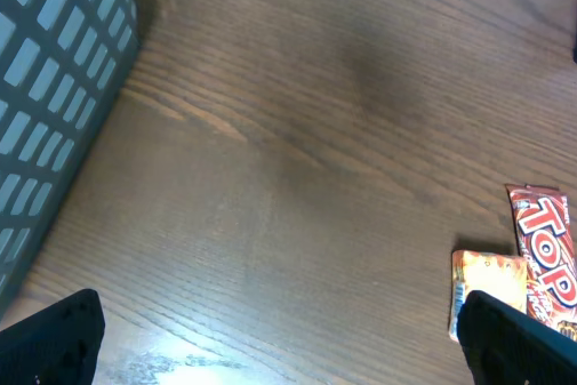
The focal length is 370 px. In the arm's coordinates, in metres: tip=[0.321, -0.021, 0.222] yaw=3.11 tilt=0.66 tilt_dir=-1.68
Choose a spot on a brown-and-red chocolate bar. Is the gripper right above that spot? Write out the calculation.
Brown-and-red chocolate bar: at (537, 201)
Where the gripper would land: (262, 272)
Gap right in the picture ≈ 0.251 m
Gap up in the picture ≈ 0.066 m
Picture right, in the arm's axes = (cos(yaw), sin(yaw)) = (cos(3.11), sin(3.11)) = (-1.000, 0.032)
Picture up, in the arm's axes = (-sin(yaw), cos(yaw)) = (-0.032, -1.000)
Move = gap right * picture right + gap up * picture up = 0.251 * (-1.000, 0.032) + 0.066 * (-0.032, -1.000) = (-0.253, -0.058) m
New position = tip + move = (0.321, -0.021) + (-0.253, -0.058) = (0.068, -0.079) m
Length of the move = sqrt((-0.253)^2 + (-0.058)^2) = 0.260 m
Lined up (within 0.02 m)? 0.260 >= 0.02, so no
